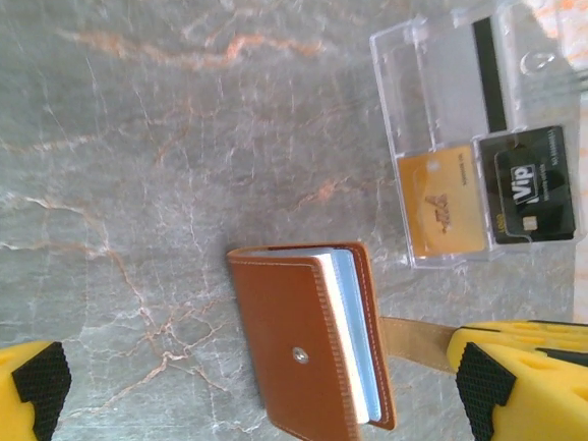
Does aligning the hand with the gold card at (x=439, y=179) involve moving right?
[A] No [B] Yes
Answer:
B
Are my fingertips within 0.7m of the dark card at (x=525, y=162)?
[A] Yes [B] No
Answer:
A
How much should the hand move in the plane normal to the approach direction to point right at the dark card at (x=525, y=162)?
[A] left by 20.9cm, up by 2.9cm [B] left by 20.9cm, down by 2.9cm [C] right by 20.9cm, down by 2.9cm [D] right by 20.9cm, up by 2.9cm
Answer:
C
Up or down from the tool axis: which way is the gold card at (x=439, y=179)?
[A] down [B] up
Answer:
A
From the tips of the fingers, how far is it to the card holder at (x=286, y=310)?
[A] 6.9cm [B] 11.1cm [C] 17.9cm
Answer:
B
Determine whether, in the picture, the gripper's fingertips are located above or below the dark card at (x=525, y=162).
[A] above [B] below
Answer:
B
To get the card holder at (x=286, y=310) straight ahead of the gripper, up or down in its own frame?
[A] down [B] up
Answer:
A
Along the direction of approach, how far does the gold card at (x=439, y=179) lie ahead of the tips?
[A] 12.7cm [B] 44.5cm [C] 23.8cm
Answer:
C
